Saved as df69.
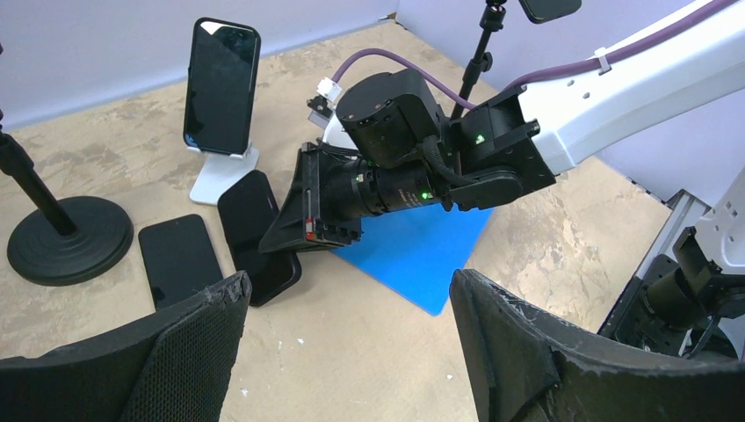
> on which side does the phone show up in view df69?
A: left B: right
A
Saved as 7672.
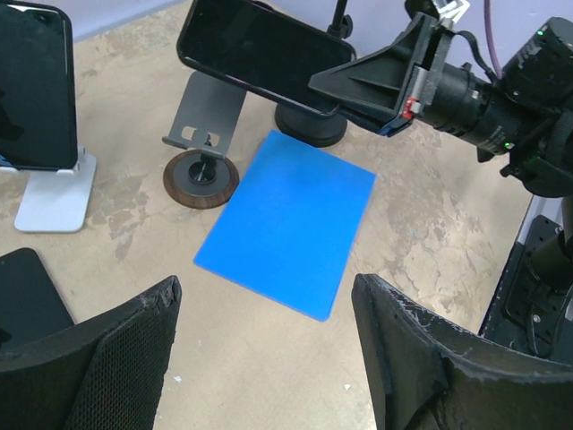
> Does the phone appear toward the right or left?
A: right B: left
B
